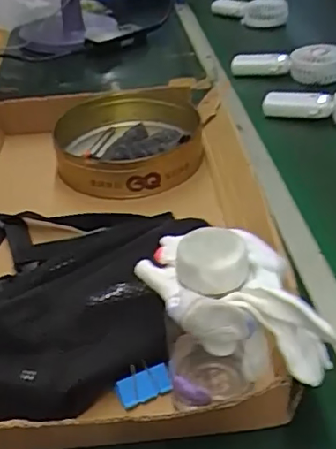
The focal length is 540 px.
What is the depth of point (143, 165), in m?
0.676
